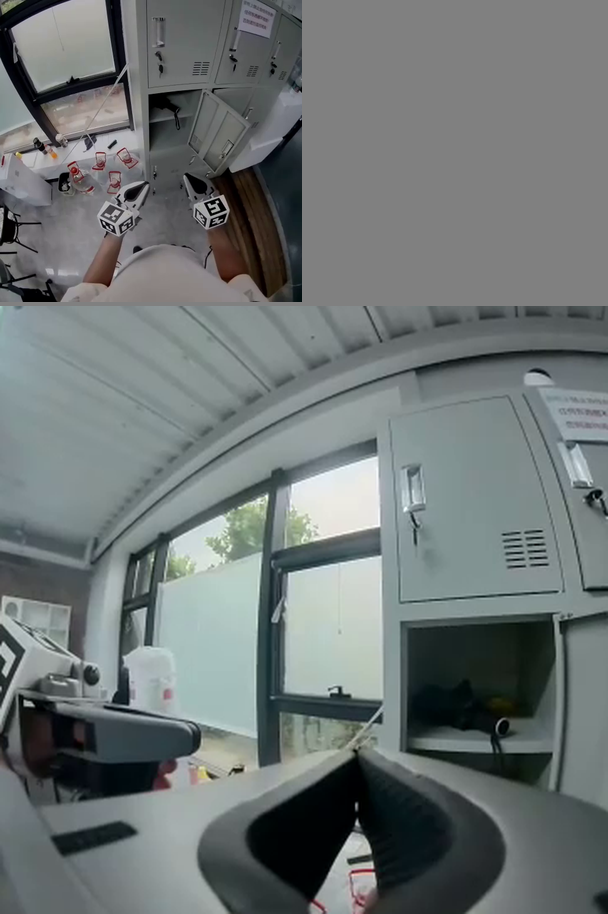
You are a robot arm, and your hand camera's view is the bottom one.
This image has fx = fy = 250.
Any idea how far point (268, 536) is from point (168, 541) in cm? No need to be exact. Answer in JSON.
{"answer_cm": 177}
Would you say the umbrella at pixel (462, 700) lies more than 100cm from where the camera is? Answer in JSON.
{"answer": false}
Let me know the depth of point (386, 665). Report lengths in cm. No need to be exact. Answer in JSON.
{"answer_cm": 39}
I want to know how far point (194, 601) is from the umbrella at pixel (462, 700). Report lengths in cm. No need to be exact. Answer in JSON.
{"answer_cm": 212}
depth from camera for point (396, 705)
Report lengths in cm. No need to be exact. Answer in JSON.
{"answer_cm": 37}
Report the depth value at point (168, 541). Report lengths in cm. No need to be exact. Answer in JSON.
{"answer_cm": 274}
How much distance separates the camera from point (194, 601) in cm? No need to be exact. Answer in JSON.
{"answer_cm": 212}
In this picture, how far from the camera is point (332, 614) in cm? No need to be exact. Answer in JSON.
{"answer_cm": 130}
